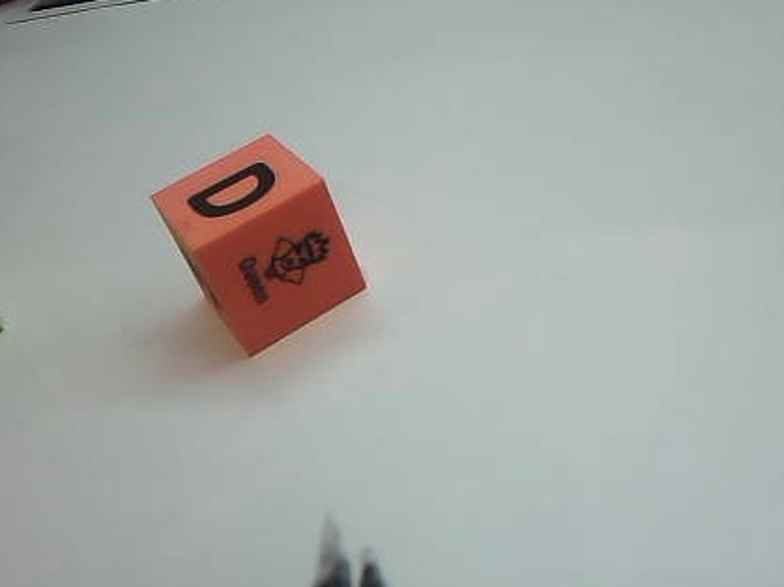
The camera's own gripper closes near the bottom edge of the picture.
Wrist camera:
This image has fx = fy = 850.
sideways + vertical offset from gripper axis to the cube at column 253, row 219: Left: 5.5 cm and down: 5.8 cm
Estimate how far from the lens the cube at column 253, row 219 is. 28.5 cm
